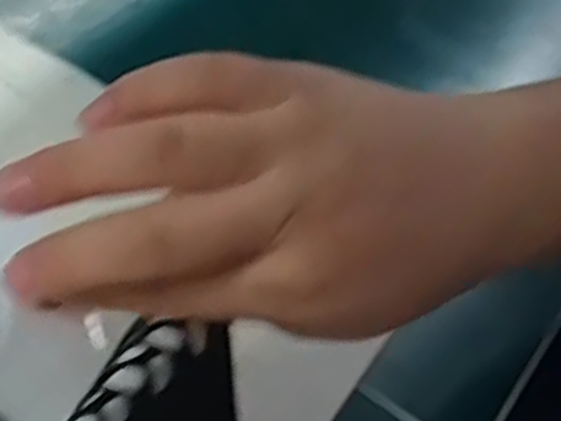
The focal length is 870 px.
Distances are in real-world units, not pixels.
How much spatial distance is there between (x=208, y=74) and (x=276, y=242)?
44 millimetres

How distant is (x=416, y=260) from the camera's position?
0.23 meters

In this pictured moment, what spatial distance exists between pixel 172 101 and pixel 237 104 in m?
0.02

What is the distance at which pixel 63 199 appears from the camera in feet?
0.67

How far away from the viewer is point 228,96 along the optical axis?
208 mm

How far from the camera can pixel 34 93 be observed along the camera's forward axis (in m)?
0.43

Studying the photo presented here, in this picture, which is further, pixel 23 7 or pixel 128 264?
pixel 23 7

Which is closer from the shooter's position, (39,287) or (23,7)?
(39,287)

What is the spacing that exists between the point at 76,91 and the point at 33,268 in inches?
9.56

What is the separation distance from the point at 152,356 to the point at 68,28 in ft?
1.00

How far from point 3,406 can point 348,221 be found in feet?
0.31

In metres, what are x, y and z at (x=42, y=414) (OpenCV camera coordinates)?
(-0.057, 0.049, 0.209)

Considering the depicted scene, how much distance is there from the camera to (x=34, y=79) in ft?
1.44

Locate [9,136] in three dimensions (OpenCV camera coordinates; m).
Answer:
(-0.132, -0.036, 0.417)

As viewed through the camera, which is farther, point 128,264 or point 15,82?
point 15,82

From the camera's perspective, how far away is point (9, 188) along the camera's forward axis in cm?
20.3

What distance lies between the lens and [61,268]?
0.21m

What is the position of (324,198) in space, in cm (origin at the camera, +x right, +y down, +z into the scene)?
(1.0, -0.3, 20.5)

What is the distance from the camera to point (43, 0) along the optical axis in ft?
1.63

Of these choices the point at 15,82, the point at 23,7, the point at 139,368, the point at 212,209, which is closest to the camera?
the point at 212,209

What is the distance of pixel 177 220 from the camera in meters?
0.20

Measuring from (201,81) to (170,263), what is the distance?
1.75 inches

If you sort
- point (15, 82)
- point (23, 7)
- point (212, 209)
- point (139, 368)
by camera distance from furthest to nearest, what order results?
point (23, 7) > point (15, 82) > point (139, 368) > point (212, 209)
